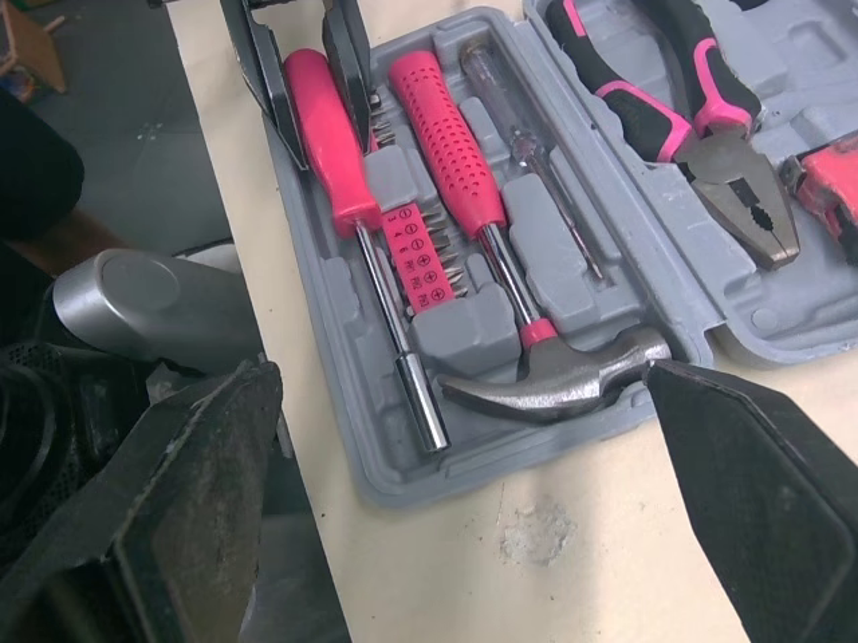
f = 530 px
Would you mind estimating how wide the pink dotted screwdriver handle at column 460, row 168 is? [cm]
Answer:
2
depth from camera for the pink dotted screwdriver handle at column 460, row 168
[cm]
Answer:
21
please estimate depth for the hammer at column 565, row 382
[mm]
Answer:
175
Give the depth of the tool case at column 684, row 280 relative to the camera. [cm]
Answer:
18
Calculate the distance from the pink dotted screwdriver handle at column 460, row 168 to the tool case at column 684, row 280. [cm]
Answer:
9
